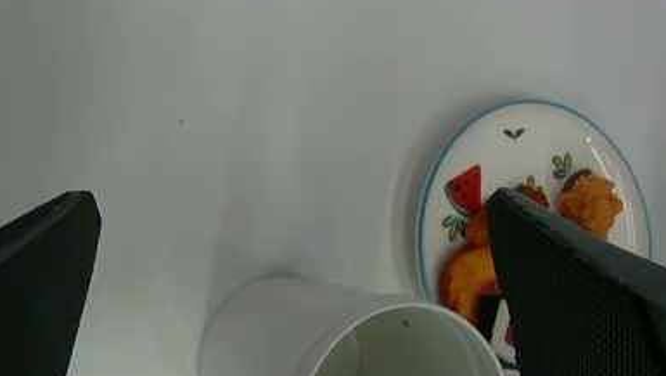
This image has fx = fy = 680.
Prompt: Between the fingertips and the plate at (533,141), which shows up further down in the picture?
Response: the fingertips

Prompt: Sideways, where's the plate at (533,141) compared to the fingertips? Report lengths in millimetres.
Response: right 183mm

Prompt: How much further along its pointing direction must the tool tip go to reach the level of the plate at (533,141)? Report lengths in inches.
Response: 9in

